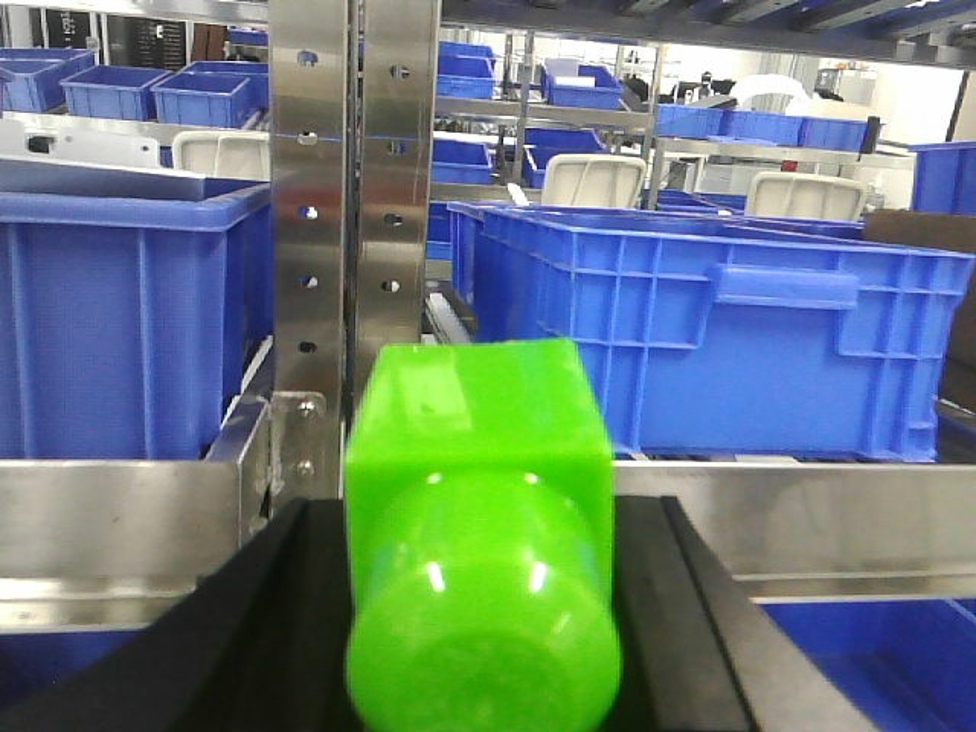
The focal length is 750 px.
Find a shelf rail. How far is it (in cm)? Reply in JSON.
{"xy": [124, 520], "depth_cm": 44.6}
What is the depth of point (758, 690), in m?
0.070
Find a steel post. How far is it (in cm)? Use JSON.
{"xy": [392, 244], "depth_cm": 54.4}
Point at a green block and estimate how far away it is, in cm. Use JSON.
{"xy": [476, 459], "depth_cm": 8.3}
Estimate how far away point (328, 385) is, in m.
0.543
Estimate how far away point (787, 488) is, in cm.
54.4
